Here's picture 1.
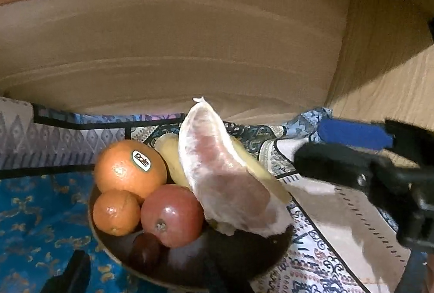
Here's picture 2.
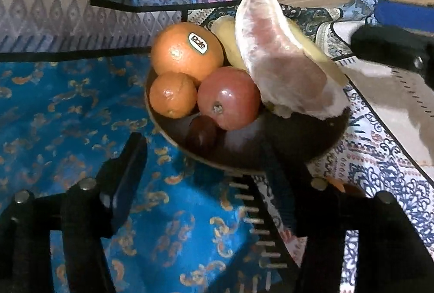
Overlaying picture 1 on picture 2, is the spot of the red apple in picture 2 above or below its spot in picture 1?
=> above
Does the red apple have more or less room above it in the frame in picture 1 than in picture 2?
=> more
